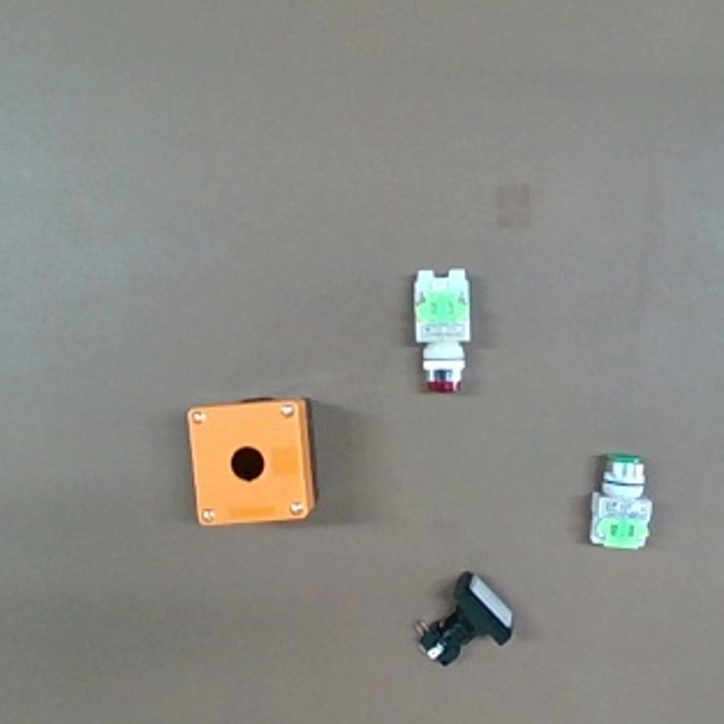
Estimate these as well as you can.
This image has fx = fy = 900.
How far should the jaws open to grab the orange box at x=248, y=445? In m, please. My estimate is 0.076 metres.
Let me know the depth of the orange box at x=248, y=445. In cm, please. Roughly 57.9 centimetres from the viewpoint.
